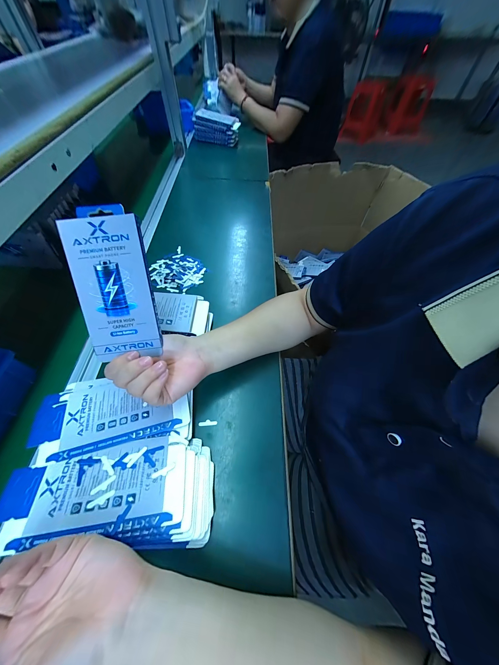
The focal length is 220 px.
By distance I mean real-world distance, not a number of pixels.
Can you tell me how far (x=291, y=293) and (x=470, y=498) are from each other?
31.1cm

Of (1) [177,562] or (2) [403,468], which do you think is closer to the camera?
(2) [403,468]

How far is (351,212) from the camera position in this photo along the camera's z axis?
40.33 inches

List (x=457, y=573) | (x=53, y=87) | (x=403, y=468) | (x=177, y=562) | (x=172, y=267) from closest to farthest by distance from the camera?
(x=457, y=573) < (x=403, y=468) < (x=177, y=562) < (x=172, y=267) < (x=53, y=87)

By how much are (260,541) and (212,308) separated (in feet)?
1.156

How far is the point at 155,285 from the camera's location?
469 millimetres

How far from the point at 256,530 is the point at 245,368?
0.205 m

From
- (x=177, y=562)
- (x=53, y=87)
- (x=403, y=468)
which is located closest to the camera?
(x=403, y=468)

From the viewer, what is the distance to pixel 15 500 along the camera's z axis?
0.236m

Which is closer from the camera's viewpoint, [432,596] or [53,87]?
[432,596]

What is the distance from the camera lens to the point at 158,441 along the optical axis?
11.05 inches

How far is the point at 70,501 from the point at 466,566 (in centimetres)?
34.5

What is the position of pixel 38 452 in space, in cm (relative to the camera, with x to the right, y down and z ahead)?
(-25.3, 14.4, 26.7)

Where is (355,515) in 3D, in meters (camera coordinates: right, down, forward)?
(0.111, 0.192, 0.234)

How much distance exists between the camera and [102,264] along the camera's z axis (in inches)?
9.45

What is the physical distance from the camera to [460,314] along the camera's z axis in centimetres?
14.7

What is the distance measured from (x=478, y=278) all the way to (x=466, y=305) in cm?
1.8

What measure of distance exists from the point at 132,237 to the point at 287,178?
0.844m

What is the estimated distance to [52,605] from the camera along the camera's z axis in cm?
17.4

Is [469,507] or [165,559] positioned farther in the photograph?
[165,559]

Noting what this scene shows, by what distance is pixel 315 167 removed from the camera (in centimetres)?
89.9

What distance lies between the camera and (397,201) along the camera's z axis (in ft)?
3.240

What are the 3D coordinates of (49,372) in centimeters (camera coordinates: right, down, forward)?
(-38.6, 7.8, 43.1)
